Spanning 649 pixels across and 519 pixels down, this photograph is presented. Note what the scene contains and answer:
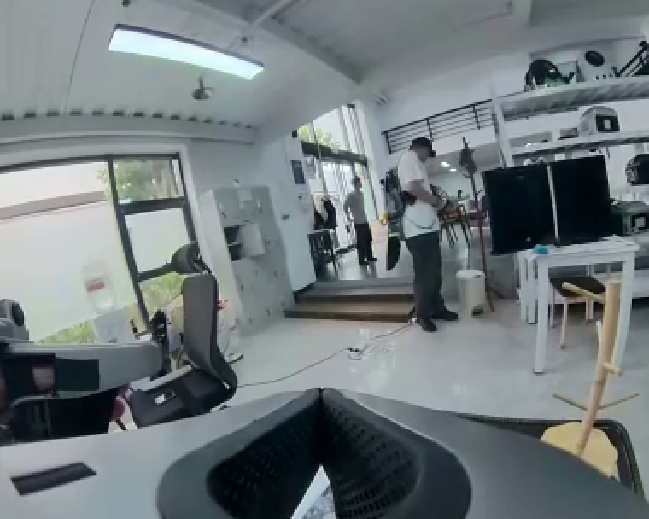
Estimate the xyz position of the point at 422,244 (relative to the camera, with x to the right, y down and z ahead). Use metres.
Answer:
(0.815, -0.123, 2.060)

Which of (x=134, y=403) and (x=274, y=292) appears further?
(x=274, y=292)

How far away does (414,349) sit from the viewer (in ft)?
6.446

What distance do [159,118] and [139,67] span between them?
0.955 metres

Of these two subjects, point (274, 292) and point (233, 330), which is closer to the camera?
point (233, 330)

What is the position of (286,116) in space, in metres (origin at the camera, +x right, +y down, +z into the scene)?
(-0.539, -2.001, 3.341)

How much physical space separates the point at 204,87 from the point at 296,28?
0.942 m

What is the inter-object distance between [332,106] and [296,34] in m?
1.195

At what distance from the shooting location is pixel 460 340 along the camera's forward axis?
1888 millimetres

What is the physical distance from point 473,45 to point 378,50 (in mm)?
1002

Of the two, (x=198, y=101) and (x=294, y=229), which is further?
(x=294, y=229)

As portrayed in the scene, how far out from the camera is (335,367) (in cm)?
198.5

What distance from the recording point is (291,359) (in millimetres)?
2274

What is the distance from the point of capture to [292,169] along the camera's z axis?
14.749 feet

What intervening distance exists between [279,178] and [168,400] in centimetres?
375.9

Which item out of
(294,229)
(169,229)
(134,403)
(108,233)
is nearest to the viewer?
(134,403)

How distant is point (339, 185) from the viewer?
231.85 inches

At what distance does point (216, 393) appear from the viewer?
116.1 cm

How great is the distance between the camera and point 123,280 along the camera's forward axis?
2.536 metres

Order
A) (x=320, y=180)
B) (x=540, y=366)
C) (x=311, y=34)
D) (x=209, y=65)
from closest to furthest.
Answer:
(x=540, y=366) → (x=209, y=65) → (x=311, y=34) → (x=320, y=180)

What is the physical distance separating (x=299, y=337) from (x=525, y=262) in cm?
228.9

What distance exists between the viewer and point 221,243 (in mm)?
2914

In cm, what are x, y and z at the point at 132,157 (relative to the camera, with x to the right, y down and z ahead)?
(-235.5, -125.9, 263.2)
